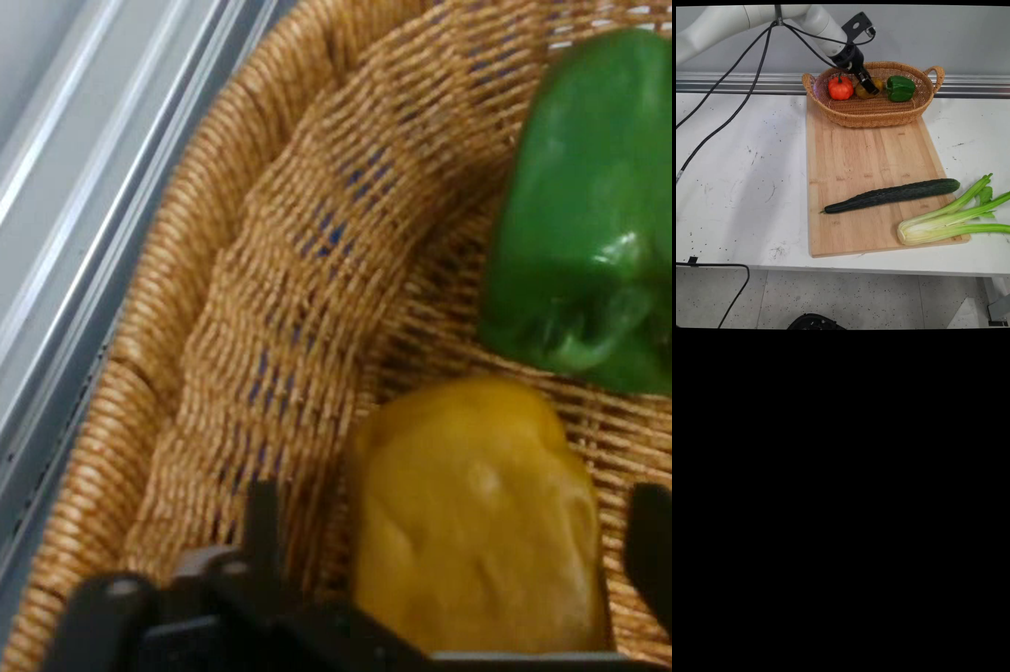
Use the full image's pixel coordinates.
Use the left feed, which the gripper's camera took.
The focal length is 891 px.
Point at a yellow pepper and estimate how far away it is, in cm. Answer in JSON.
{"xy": [472, 511], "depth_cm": 18.3}
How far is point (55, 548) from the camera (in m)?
0.171
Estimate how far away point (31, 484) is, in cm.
33.7
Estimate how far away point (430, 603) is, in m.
0.177
